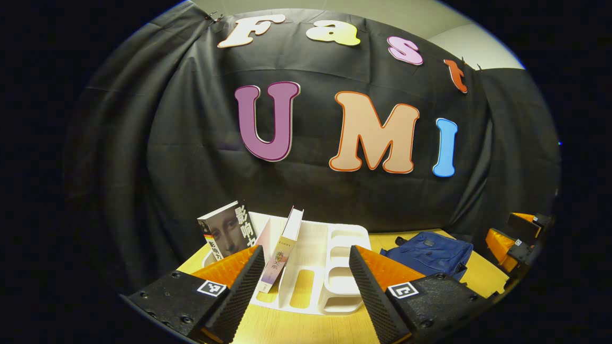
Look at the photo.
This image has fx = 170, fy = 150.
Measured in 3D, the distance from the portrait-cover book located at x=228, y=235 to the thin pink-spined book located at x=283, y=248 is 140 mm.
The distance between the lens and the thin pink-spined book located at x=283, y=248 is 272 mm.
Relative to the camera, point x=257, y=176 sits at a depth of 627 mm.
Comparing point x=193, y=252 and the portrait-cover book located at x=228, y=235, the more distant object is point x=193, y=252.
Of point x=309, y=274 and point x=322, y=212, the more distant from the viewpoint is point x=322, y=212.
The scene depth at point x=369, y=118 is 530 mm.
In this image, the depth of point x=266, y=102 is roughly 548 mm.
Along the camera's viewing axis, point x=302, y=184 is 623 mm out.
